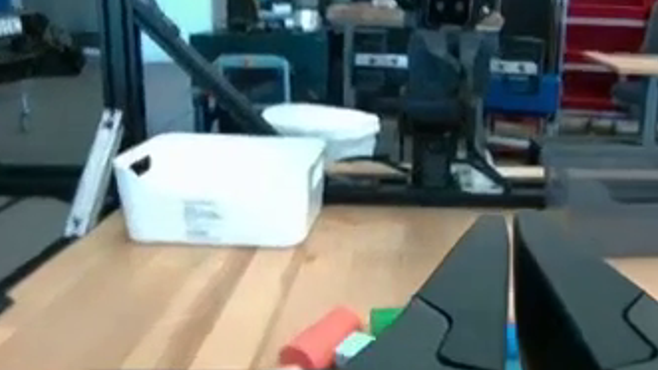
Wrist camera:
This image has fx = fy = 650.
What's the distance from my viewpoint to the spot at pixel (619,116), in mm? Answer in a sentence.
The distance from the camera to the spot at pixel (619,116) is 4099 mm.
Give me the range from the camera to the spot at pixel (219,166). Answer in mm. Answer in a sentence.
Relative to the camera, the spot at pixel (219,166) sits at a depth of 689 mm.
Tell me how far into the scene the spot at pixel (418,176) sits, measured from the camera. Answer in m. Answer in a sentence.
The camera sees the spot at pixel (418,176) at a depth of 0.772 m.
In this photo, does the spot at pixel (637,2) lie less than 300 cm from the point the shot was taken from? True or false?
False.
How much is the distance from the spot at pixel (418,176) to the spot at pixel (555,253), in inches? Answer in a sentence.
The Euclidean distance from the spot at pixel (418,176) to the spot at pixel (555,253) measures 27.3 in.
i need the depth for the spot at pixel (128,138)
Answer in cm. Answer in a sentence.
The range from the camera to the spot at pixel (128,138) is 79.2 cm.
